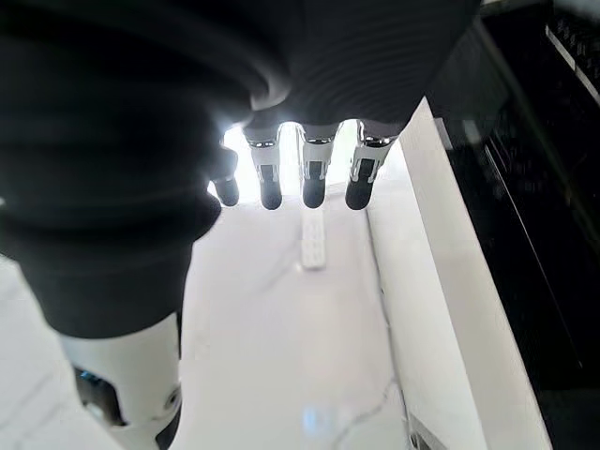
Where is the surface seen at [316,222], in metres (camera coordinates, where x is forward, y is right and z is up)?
(0.854, 0.087, 0.053)

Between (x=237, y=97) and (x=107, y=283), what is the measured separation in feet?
0.151

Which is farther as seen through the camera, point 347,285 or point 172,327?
point 347,285

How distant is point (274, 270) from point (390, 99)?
783 mm

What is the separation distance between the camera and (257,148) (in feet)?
0.496

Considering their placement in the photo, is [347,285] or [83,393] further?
[347,285]

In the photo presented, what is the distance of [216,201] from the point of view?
73mm

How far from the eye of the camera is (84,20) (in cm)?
4.1

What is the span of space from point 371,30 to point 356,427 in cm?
76.7

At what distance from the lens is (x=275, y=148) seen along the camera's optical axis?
155 millimetres

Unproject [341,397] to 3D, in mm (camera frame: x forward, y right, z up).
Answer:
(691, 128, -363)

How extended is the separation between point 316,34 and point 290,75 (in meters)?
0.012

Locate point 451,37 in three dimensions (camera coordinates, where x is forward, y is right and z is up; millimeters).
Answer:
(67, 38, 47)

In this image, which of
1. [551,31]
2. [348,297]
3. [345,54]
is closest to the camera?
[345,54]

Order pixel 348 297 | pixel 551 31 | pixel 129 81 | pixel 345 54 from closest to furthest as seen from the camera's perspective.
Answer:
pixel 129 81
pixel 345 54
pixel 551 31
pixel 348 297

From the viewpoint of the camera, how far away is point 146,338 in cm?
6.9

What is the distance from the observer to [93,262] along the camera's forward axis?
2.08 inches

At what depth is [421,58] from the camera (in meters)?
0.071

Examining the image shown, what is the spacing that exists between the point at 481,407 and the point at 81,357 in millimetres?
296

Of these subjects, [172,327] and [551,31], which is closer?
[172,327]

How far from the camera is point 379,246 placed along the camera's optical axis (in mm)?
698

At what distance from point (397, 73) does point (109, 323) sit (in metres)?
0.089

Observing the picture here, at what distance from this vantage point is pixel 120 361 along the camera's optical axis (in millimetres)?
66
